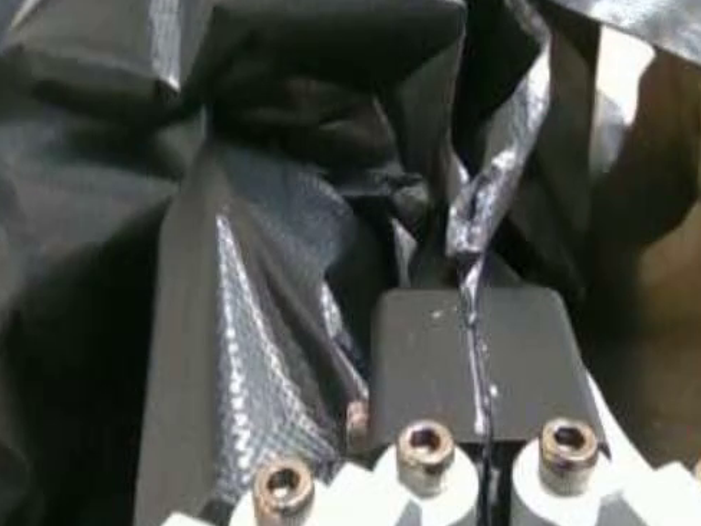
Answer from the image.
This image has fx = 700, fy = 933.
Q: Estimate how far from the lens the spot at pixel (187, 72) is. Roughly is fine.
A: Estimated at 11 cm.
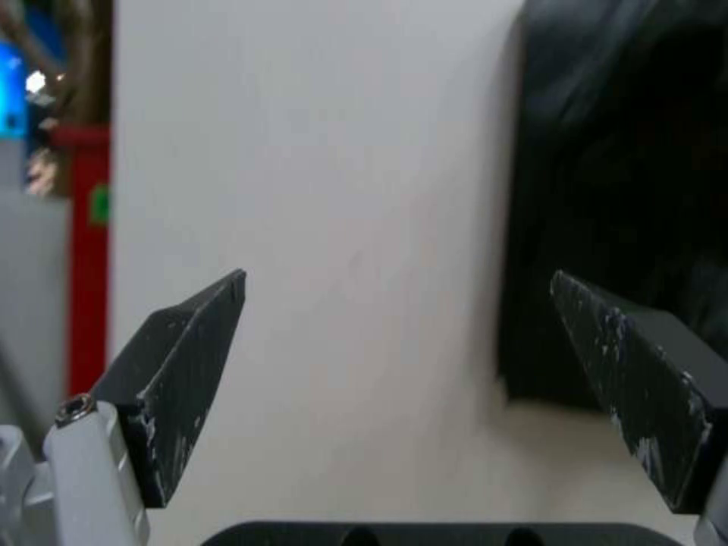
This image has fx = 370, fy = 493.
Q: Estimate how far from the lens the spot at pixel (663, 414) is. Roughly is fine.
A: Estimated at 8 cm.
